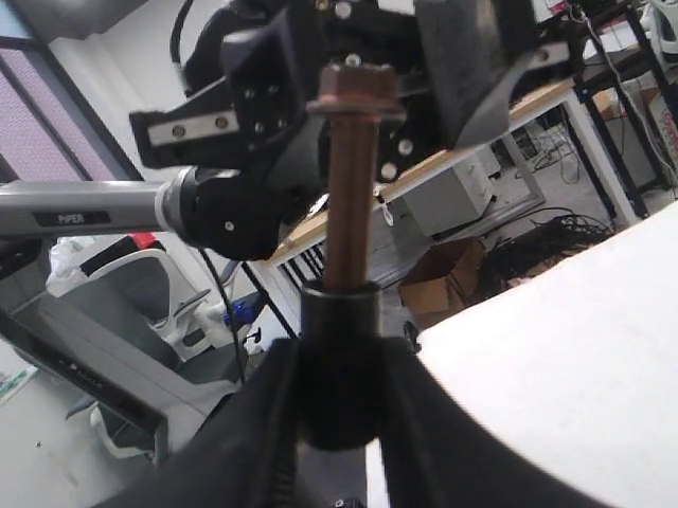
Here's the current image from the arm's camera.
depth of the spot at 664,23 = 212 cm
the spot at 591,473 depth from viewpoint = 40 cm
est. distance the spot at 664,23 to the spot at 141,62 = 444 cm
